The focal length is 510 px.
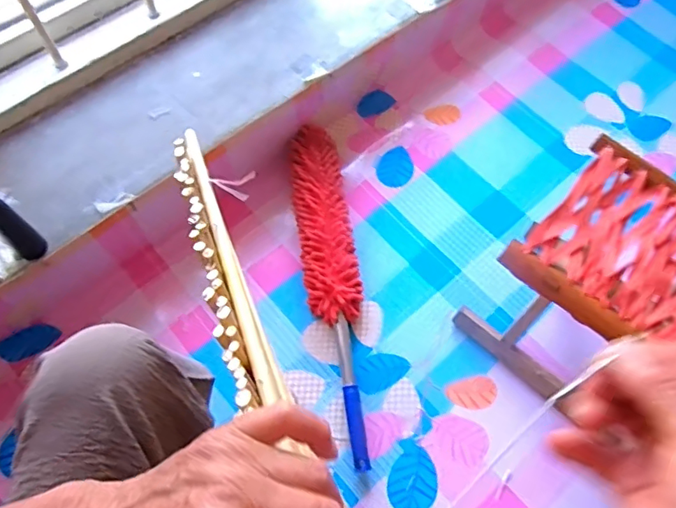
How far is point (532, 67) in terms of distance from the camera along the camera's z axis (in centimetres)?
103.0

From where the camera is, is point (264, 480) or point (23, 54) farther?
point (23, 54)

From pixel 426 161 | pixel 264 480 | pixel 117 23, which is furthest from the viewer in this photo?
pixel 426 161

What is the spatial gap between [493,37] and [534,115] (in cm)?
18.9

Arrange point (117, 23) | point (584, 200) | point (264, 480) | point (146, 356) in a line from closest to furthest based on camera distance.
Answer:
point (264, 480) → point (146, 356) → point (584, 200) → point (117, 23)

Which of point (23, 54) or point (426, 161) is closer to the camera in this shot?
point (23, 54)

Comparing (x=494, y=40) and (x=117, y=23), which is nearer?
(x=117, y=23)

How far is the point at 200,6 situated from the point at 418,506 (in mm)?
836

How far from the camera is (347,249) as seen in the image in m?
0.788

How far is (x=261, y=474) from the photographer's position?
220 millimetres

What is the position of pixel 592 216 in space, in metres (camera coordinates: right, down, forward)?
(0.309, -0.045, 0.620)

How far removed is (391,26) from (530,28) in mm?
376

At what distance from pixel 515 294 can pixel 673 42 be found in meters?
0.653

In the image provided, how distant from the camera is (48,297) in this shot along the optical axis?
0.794m

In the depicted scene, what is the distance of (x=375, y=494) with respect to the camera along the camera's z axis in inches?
27.51

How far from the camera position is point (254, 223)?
845mm

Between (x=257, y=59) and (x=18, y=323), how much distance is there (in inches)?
21.87

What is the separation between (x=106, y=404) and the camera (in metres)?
0.350

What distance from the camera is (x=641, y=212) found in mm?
615

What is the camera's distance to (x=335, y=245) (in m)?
0.785

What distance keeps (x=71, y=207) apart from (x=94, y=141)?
0.376ft

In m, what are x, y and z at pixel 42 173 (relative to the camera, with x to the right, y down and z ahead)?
(-0.428, -0.117, 0.738)

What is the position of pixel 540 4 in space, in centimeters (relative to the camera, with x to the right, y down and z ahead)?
(42.1, -51.9, 106.2)
